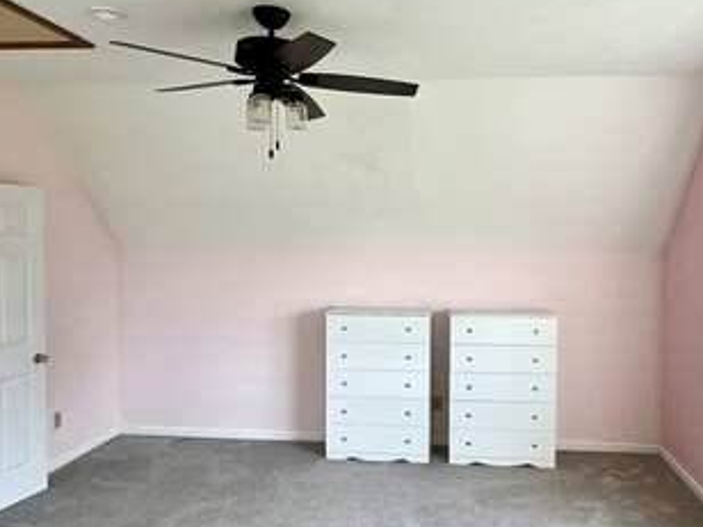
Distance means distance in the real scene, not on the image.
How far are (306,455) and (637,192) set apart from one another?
3.05m

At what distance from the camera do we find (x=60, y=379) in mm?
4308

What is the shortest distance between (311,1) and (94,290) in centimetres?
321

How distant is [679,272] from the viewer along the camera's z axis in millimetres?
3749

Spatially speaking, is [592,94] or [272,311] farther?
[272,311]

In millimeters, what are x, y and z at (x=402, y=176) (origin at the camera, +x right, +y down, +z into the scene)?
(388, -596, 3915)

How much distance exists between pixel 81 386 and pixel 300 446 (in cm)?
167

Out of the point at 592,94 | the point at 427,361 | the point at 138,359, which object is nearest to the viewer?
the point at 592,94

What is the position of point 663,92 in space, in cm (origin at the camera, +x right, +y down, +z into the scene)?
(185, -101, 315)

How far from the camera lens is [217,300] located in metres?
4.81

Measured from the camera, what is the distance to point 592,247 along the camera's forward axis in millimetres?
4173

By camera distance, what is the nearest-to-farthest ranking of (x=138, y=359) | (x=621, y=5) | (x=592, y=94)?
(x=621, y=5) < (x=592, y=94) < (x=138, y=359)

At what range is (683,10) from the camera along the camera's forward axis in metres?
2.20

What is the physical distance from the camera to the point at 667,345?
13.0 feet

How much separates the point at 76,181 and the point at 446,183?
2657mm

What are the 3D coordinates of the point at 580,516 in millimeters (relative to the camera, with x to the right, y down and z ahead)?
(1340, 1460, 3141)

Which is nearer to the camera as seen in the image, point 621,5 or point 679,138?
point 621,5

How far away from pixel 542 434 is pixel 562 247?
1403 mm

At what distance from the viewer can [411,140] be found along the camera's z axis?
12.0 ft

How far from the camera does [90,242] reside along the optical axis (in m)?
4.60

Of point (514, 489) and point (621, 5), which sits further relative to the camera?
point (514, 489)

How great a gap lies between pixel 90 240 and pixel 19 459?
5.31ft

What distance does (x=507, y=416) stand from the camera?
3966 mm
